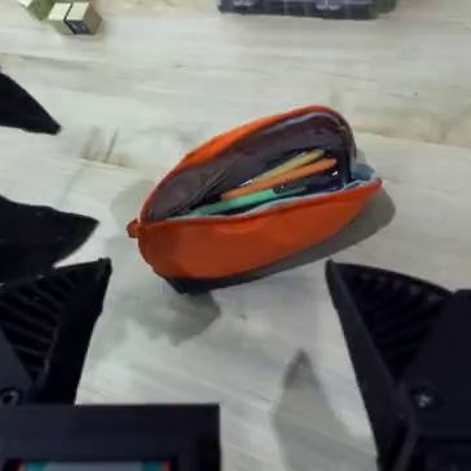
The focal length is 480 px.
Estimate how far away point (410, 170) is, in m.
0.45
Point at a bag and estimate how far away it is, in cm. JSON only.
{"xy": [200, 249], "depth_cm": 43.7}
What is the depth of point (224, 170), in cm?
43.3
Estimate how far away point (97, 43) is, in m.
0.66
